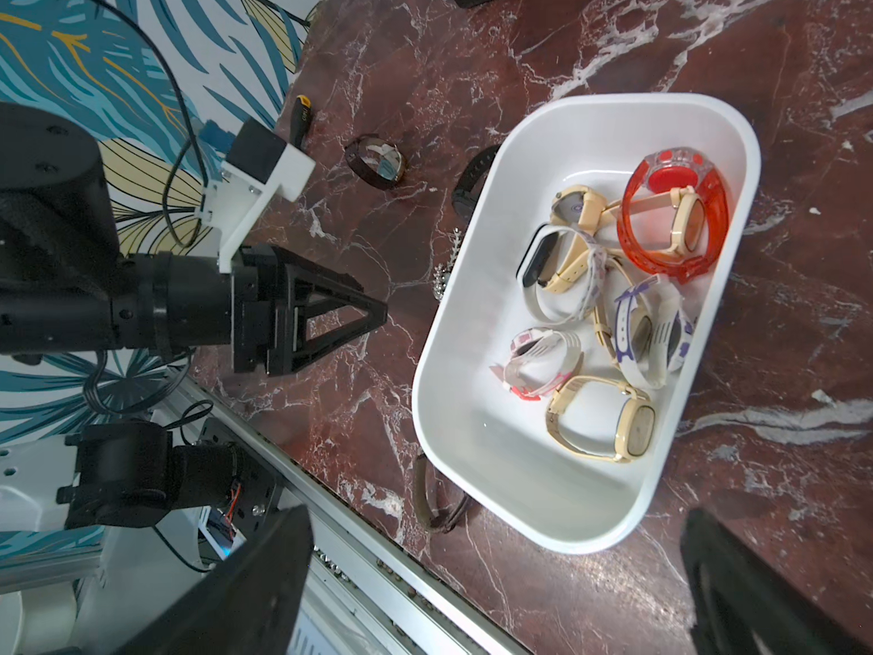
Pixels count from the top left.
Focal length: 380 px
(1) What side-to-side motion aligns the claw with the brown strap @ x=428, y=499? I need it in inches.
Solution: Left: 2.1 inches
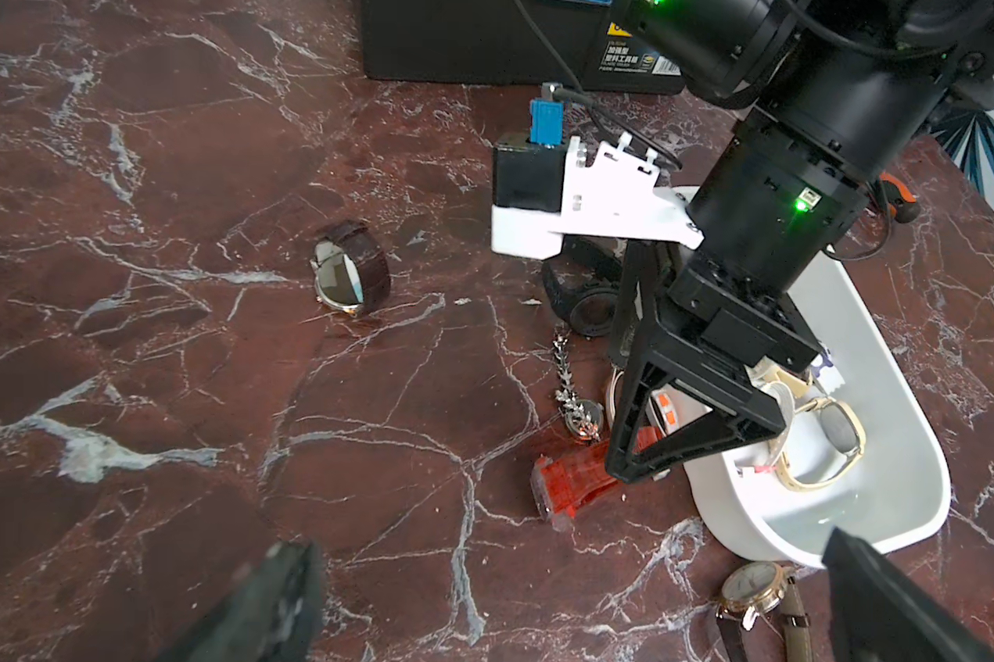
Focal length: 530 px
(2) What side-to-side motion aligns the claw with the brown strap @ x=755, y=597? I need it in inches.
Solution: Right: 3.9 inches
